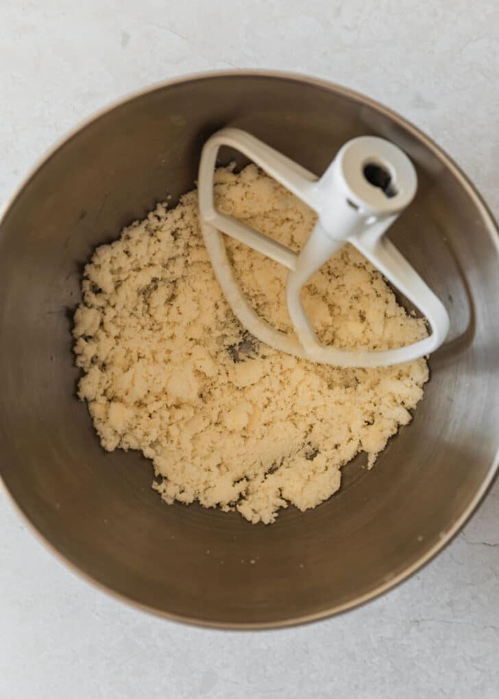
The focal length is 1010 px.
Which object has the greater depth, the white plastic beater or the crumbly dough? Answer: My answer is the crumbly dough.
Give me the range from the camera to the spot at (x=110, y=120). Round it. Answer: Somewhere near 40 cm.
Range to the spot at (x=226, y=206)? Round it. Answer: 46 cm or so.
